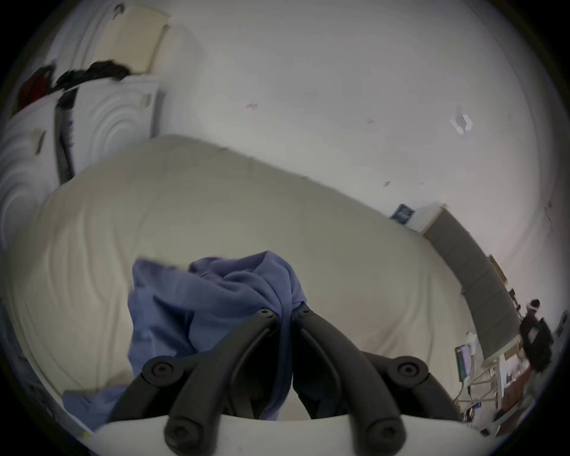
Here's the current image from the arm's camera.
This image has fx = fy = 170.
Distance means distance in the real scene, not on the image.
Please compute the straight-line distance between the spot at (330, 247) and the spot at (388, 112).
approx 0.909 m
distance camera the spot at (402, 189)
About 1.003 m from the camera.
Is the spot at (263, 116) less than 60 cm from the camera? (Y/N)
N.
